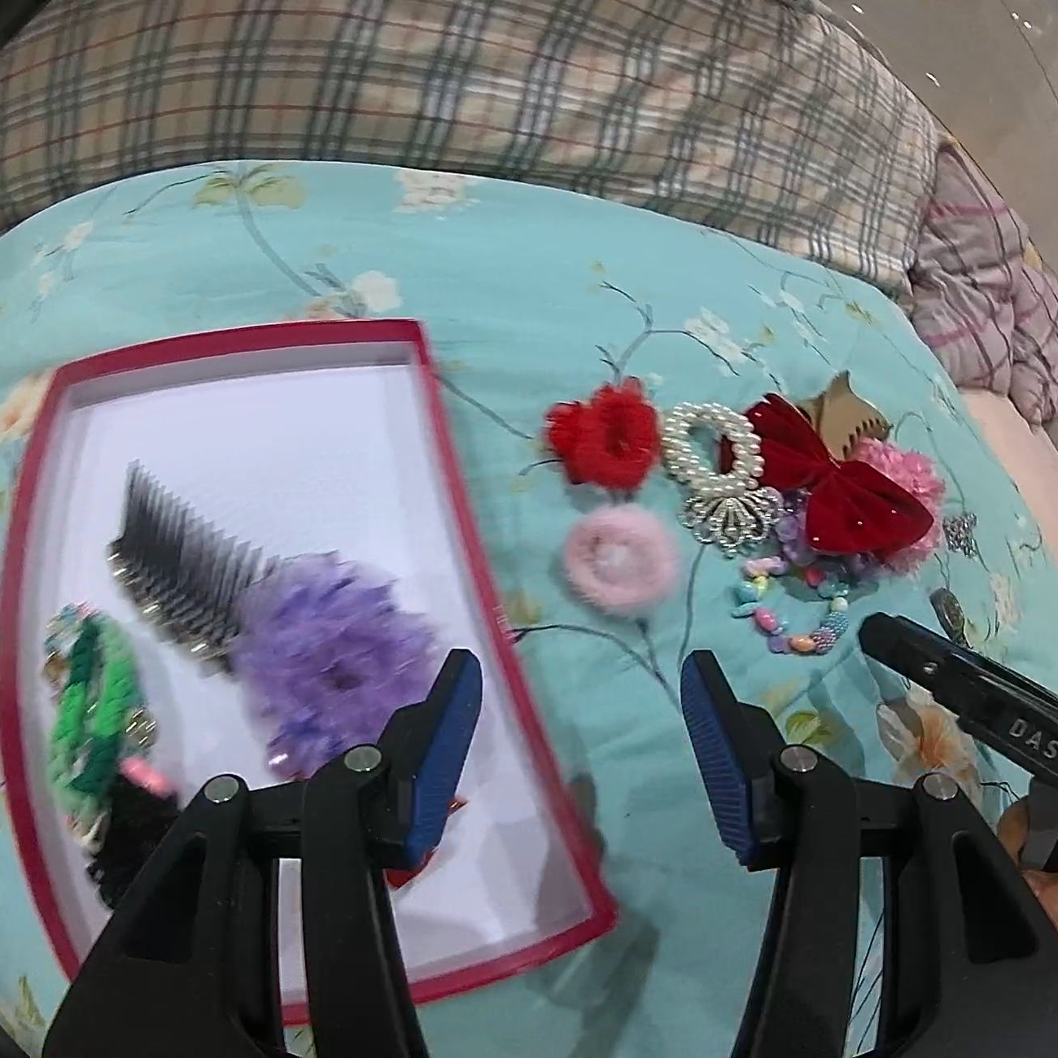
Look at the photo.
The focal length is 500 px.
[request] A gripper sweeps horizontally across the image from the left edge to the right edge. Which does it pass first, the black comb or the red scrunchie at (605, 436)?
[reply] the black comb
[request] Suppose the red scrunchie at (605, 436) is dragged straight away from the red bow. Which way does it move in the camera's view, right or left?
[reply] left
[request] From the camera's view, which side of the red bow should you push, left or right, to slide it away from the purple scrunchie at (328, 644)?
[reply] left
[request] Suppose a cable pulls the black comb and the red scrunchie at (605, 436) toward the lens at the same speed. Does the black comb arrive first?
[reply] yes
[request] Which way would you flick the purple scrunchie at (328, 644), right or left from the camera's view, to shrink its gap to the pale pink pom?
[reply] right
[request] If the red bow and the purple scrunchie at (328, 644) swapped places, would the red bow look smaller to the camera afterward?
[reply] no
